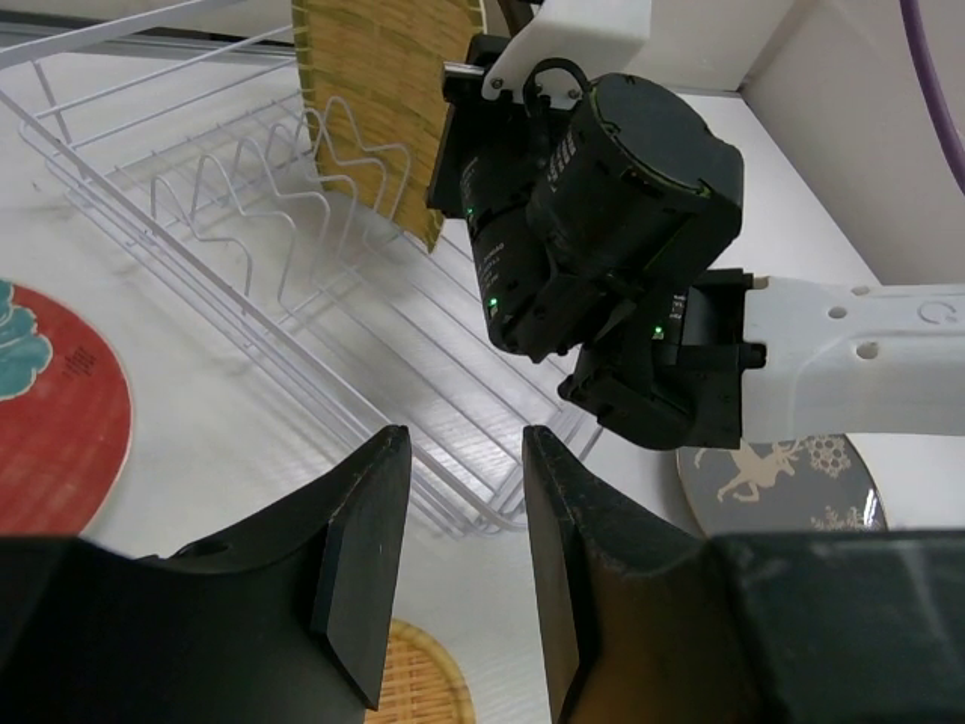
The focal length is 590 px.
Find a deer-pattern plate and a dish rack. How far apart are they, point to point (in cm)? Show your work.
Deer-pattern plate: at (811, 483), depth ≈ 52.4 cm
Dish rack: at (186, 157), depth ≈ 48.4 cm
Gap in the image plane ≈ 60.7 cm
Depth gap = 52.4 − 48.4 = 4.0 cm
Distance = √(gap in the image plane² + depth gap²) = √(60.7² + 4.0²) = 60.8 cm
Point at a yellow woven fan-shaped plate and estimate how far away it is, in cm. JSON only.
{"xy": [424, 685], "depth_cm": 33.7}
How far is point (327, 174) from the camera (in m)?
0.506
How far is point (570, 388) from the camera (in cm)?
27.7
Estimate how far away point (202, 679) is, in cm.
5.1
